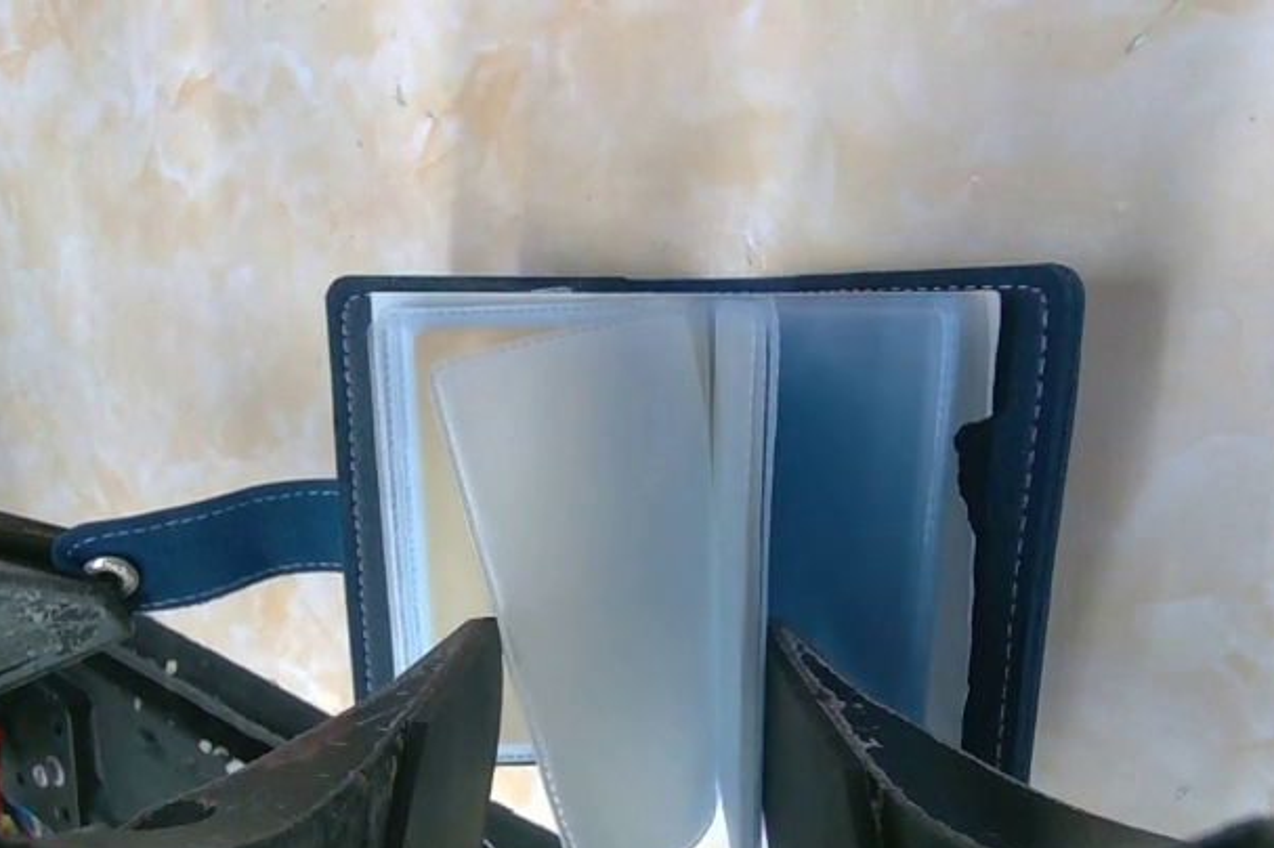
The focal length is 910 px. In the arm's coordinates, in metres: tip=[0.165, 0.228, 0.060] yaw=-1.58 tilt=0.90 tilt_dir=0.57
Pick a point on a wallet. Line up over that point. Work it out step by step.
Wallet: at (664, 462)
Spot straight below the gripper: (654, 623)
Gap right in the picture ≈ 0.000 m
Gap up in the picture ≈ 0.027 m
Picture right, in the arm's axes = (cos(yaw), sin(yaw)) = (cos(-1.58), sin(-1.58)) = (-0.009, -1.000)
Picture up, in the arm's axes = (-sin(yaw), cos(yaw)) = (1.000, -0.009)
Move = gap right × picture right + gap up × picture up = 0.000 × (-0.009, -1.000) + 0.027 × (1.000, -0.009) = (0.027, 0.000) m
New position = tip + move = (0.165, 0.228) + (0.027, 0.000) = (0.192, 0.228) m
Length of the move = √(0.027² + 0.000²) = 0.027 m
Lined up before moving (within 0.02 m)? 0.027 ≥ 0.02, so no
